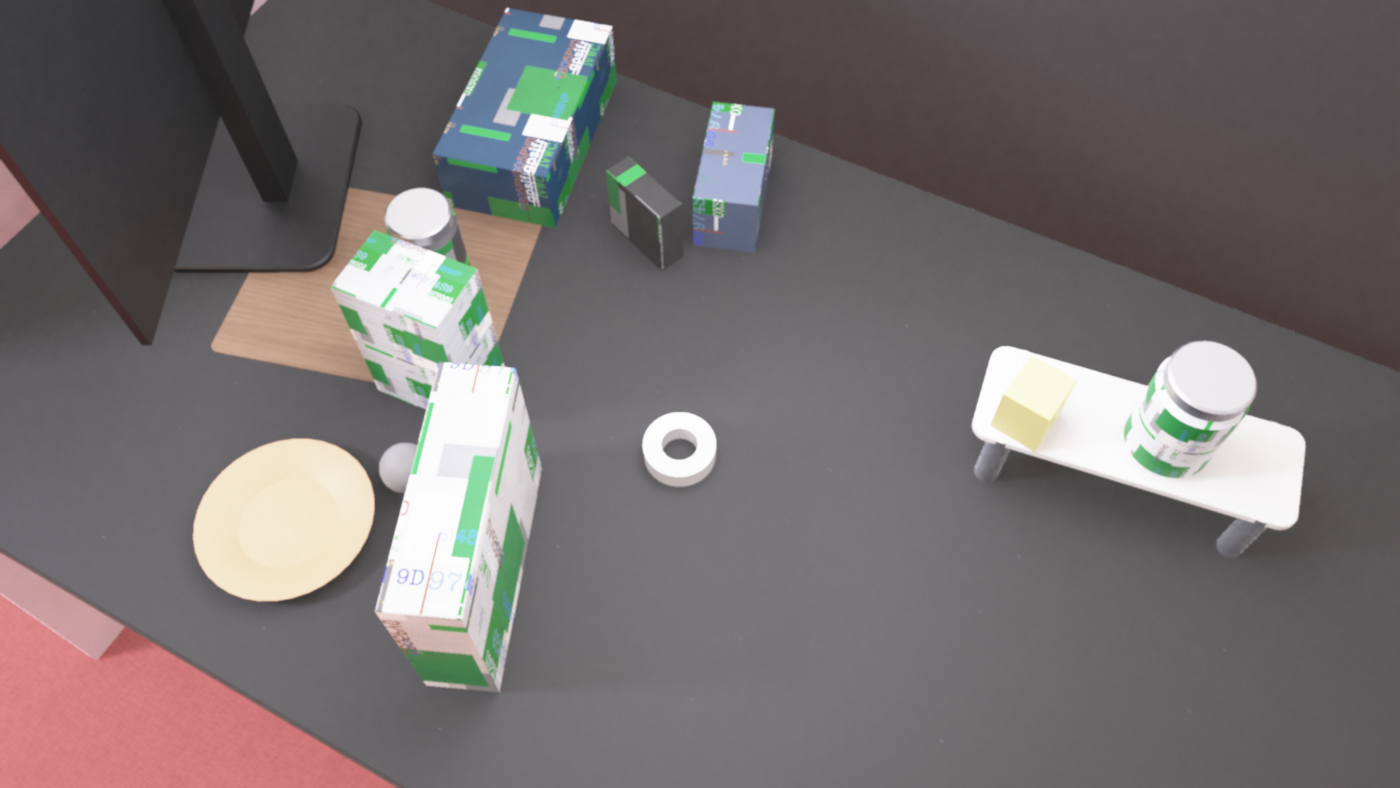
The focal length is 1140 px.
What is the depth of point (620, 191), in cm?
107.3
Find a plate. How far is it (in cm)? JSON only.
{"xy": [283, 519], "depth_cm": 96.8}
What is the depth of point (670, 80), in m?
1.476
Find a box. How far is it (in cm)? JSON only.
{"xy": [463, 530], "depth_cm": 78.8}
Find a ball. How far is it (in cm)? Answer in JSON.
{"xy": [397, 466], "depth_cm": 95.3}
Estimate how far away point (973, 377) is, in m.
1.044
